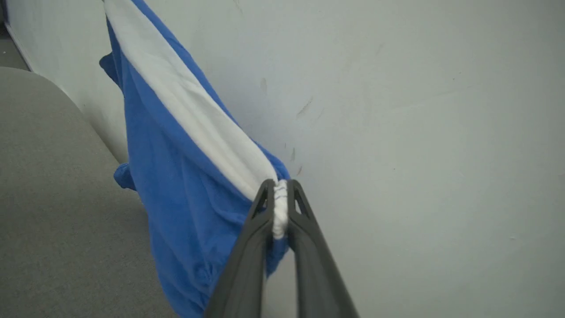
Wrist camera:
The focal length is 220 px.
far object the spot at pixel 61,132 vs the spot at pixel 333,160:
The spot at pixel 61,132.
the spot at pixel 425,302 camera range:
19.7 centimeters.
range to the spot at pixel 482,255:
16.6 centimeters.
